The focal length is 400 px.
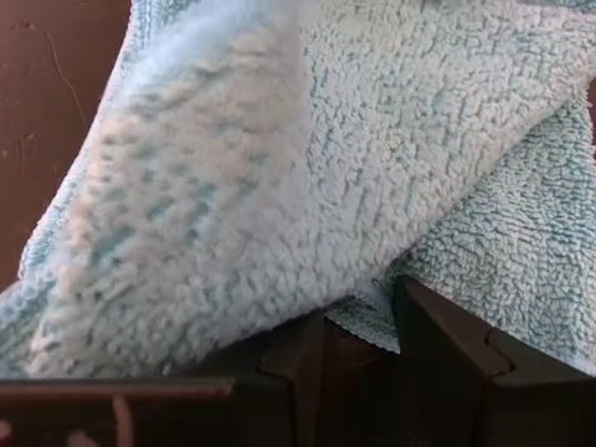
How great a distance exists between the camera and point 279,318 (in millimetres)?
78

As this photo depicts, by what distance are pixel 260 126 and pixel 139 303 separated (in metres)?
0.04

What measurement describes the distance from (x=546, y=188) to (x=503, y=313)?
3.5cm

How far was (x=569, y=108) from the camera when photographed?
0.10 m

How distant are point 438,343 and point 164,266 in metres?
0.05

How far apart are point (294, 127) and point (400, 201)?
0.095 feet

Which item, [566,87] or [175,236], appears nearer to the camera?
[175,236]

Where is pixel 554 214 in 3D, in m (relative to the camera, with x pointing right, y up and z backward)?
(0.065, 0.002, -0.097)

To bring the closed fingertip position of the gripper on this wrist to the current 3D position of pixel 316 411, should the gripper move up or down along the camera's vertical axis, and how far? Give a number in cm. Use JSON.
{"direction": "down", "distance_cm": 2.1}

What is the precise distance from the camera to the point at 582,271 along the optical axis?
0.09 metres

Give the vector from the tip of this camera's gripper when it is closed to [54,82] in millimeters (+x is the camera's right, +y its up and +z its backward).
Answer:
(-82, 58, -3)

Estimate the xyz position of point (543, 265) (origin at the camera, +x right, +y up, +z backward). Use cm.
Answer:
(6.0, -1.0, -9.4)

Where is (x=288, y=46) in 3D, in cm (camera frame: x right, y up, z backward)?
(-0.2, 3.7, -8.5)

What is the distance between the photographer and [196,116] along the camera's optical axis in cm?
7.6

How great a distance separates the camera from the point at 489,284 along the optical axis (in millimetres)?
94

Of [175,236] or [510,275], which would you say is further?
[510,275]

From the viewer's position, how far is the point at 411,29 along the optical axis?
4.00 inches

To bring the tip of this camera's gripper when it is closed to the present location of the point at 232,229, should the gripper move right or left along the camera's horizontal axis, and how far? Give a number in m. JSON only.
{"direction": "left", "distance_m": 0.029}

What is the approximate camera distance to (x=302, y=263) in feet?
0.27

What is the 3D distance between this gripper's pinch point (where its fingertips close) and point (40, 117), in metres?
0.10

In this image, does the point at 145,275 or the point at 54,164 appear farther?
the point at 54,164

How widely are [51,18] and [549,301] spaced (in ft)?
0.50

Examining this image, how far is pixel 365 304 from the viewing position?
95mm

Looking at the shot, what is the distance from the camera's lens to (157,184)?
7.3cm

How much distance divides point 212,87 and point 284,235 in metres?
0.03
